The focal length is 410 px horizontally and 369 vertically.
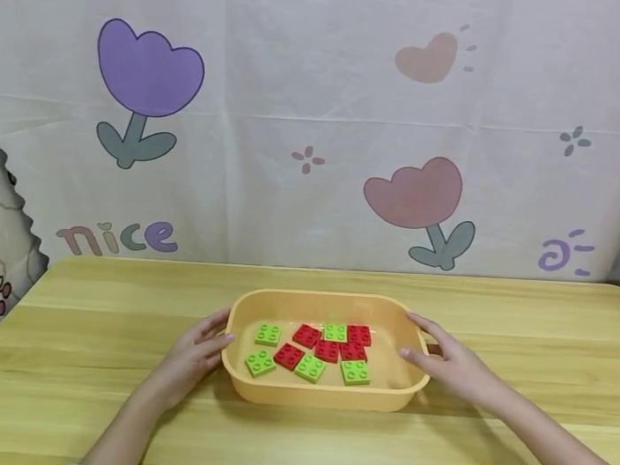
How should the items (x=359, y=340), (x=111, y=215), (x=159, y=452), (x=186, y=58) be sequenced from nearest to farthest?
(x=159, y=452) → (x=186, y=58) → (x=359, y=340) → (x=111, y=215)

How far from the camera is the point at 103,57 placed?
507 millimetres

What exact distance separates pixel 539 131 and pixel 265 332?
500 mm

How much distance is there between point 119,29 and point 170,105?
0.12 meters

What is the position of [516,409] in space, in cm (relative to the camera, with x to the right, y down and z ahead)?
(19.8, 19.0, 42.2)

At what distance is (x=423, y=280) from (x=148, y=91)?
544 mm

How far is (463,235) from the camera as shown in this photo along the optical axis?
70.0 centimetres

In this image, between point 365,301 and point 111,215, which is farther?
point 111,215

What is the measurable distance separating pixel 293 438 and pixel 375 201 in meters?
0.38

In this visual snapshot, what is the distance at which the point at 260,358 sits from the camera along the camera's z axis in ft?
1.77

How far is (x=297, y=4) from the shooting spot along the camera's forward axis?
487 mm

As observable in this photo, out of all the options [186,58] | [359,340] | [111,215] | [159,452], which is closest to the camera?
[159,452]

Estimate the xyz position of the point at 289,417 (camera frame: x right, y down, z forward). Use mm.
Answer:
(-25, 239, 489)

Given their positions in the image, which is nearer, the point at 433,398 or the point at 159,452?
the point at 159,452

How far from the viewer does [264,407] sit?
1.600ft

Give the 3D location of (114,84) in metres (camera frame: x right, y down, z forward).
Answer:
(-0.267, -0.225, 0.527)

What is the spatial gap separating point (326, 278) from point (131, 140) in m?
0.39

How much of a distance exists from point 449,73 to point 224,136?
32.6cm

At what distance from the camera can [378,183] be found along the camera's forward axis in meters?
0.64

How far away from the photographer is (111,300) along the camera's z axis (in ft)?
2.04

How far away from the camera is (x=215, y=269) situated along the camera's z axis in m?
0.70

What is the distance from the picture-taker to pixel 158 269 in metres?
0.69

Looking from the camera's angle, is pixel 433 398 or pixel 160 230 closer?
pixel 433 398
